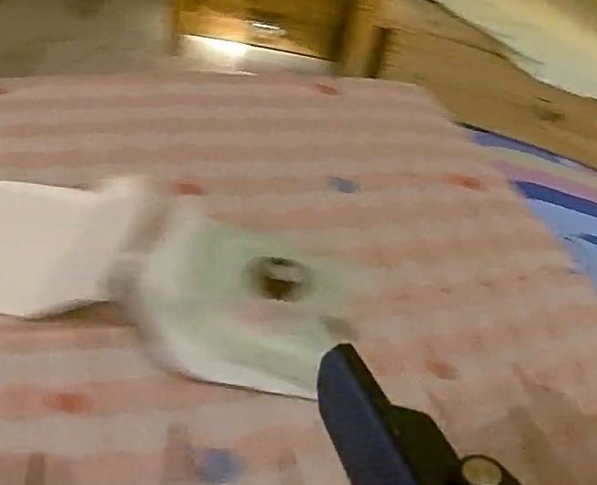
### Depth reading at point [261, 243]?
[A] 90mm
[B] 266mm
[C] 185mm
[D] 129mm
B

### Is point [518, 203] nearer to the camera than point [186, 53], or the other way round?
[A] point [518, 203]
[B] point [186, 53]
A

### Tell me how far into the scene the bed at [319, 168] sits, measured from the camera.
[A] 164mm
[B] 715mm
[C] 1495mm
[D] 342mm
D

### What distance is point [13, 322] from the camera at?
[A] 207mm
[B] 116mm
A

### Can you measure point [261, 243] to the bed at [319, 168]?
[A] 50mm
[B] 94mm
B

### What distance separates point [65, 414] from the camera?
[A] 402mm
[B] 870mm
[C] 186mm
[D] 1882mm
C

### what's the real distance point [13, 322] to point [412, 260]
[A] 201mm
[B] 106mm
A

